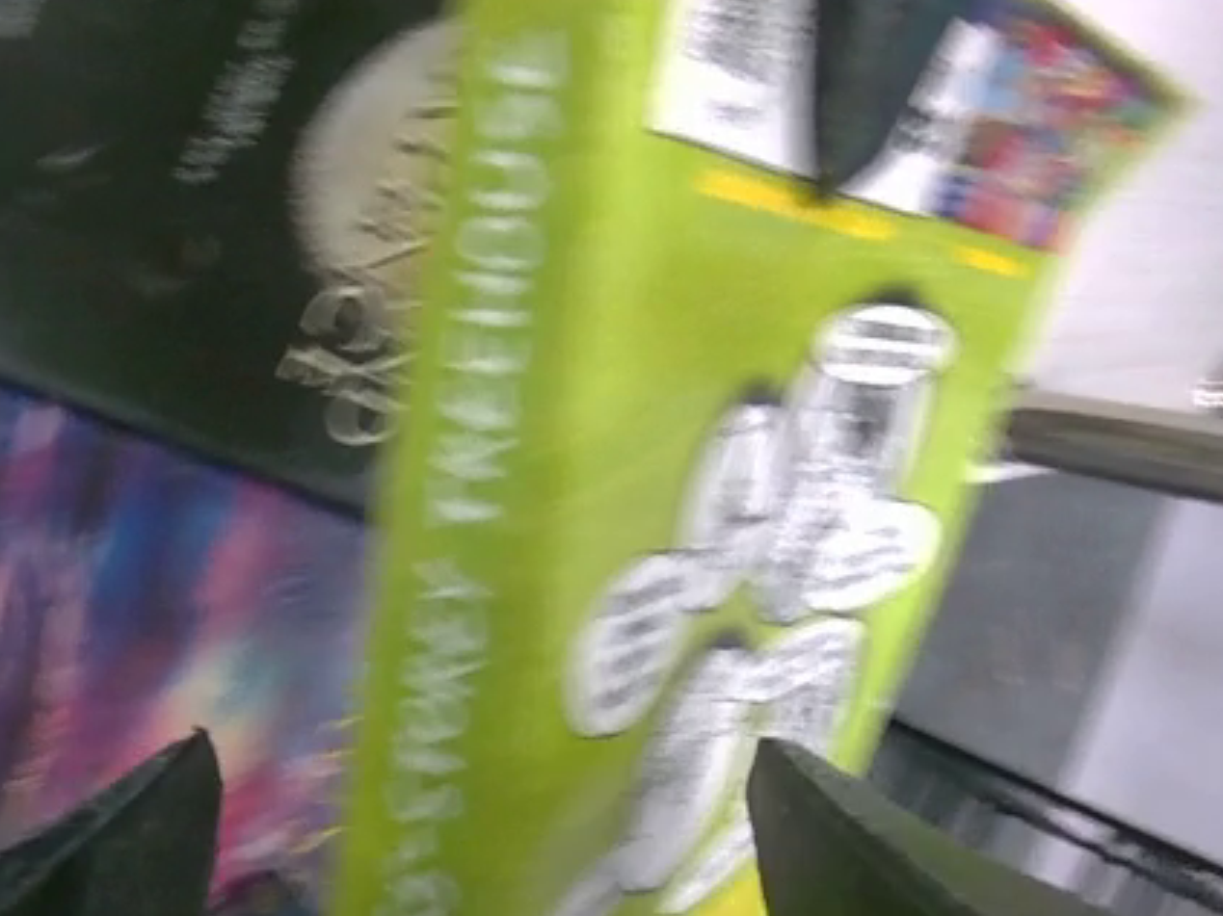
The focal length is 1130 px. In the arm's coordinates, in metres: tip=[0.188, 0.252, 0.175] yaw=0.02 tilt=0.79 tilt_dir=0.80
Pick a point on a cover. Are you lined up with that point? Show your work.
Cover: at (166, 128)
Where the gripper would land, going straight down: (483, 764)
Offset right in the image ~ 0.015 m (measured in the arm's xy plane; from this camera angle, the point appears left of the landing spot)
Offset up in the image ~ 0.085 m
Image right, in the arm's axes = (cos(yaw), sin(yaw)) = (cos(0.02), sin(0.02)) = (1.000, 0.020)
Image up, in the arm's axes = (-sin(yaw), cos(yaw)) = (-0.020, 1.000)
Move = offset right * image right + offset up * image up = 0.015 * (1.000, 0.020) + 0.085 * (-0.020, 1.000) = (0.013, 0.085) m
Goal = tip + move = (0.188, 0.252) + (0.013, 0.085) = (0.201, 0.337) m
Length of the move = sqrt(0.013**2 + 0.085**2) = 0.086 m
Lined up (within 0.02 m)? 0.086 >= 0.02, so no
